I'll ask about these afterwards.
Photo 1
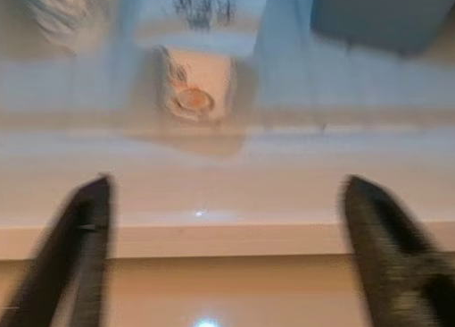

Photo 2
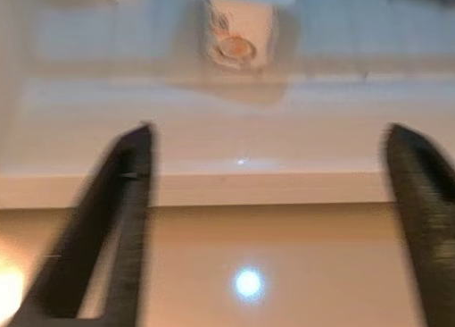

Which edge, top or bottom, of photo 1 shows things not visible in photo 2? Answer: top
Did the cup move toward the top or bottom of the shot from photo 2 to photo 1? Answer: bottom
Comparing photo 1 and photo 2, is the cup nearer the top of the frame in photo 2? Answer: yes
